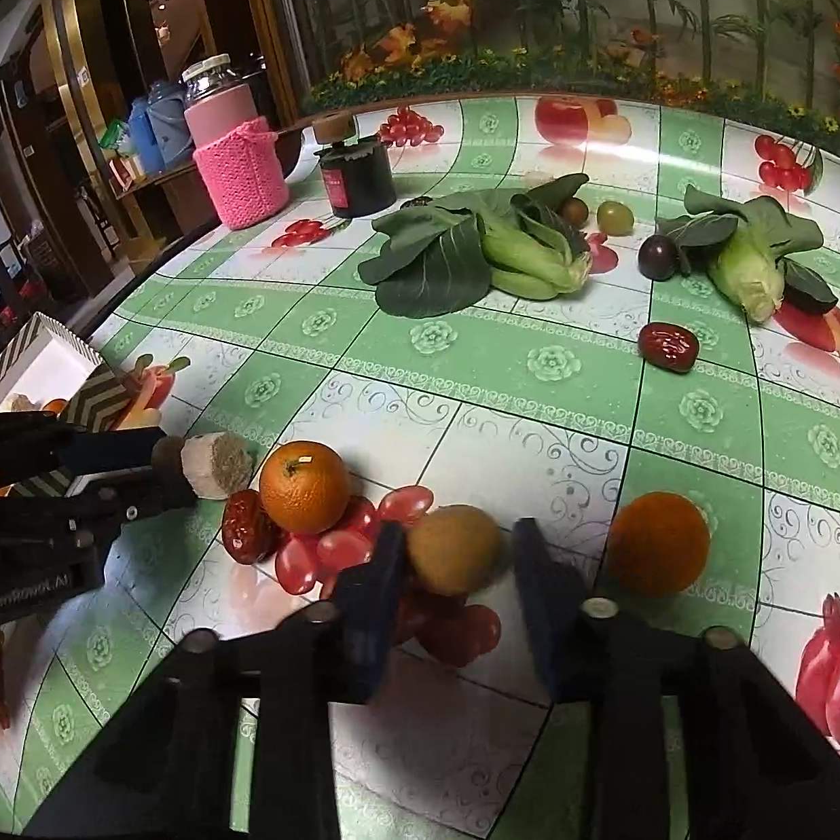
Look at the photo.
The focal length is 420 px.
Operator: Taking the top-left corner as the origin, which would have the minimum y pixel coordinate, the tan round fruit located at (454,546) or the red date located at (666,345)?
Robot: the red date
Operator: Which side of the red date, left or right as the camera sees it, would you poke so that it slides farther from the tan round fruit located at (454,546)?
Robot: left
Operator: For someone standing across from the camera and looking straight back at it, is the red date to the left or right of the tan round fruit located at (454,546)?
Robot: left
